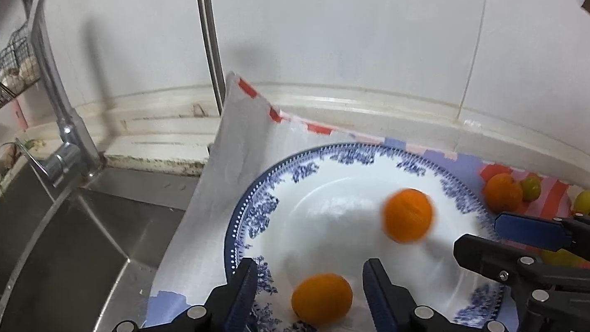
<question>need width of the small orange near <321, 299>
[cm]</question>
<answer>3.6</answer>
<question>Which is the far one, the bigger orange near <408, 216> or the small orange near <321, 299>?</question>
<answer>bigger orange</answer>
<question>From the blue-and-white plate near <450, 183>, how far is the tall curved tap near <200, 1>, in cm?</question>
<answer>25.9</answer>
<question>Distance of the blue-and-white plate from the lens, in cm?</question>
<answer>22.0</answer>
